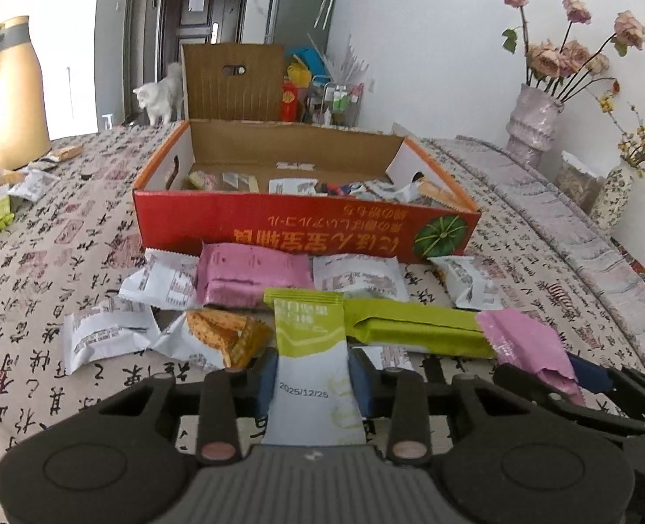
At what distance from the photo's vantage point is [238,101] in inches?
42.92

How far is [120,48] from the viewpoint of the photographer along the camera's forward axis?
7.379 ft

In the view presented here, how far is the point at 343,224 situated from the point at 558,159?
76.3cm

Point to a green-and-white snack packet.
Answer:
(310, 355)

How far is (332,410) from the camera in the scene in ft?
0.409

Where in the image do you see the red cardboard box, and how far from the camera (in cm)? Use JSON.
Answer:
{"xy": [303, 227], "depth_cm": 28.3}

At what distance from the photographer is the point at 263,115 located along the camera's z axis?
1.168m

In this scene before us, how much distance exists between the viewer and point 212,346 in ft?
0.620

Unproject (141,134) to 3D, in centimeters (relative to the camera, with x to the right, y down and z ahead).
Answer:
(-36.2, -26.2, 55.4)

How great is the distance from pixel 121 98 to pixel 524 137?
343.6 cm

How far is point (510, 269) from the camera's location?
36.2 cm

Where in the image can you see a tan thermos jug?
(12, 91)

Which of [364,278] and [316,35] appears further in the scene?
[316,35]

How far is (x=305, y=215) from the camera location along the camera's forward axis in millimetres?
275

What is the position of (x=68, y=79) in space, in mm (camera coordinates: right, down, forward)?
(-2009, -1494, 1711)

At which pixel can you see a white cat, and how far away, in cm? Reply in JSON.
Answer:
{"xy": [161, 96], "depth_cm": 238.5}

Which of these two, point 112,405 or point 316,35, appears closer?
point 112,405

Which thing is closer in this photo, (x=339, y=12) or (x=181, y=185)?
(x=181, y=185)

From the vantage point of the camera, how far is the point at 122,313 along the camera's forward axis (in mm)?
199

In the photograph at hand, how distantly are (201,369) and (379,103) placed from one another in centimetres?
188.2

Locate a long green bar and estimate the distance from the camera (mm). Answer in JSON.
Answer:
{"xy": [414, 328], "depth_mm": 222}

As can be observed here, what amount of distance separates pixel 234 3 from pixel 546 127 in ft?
14.897
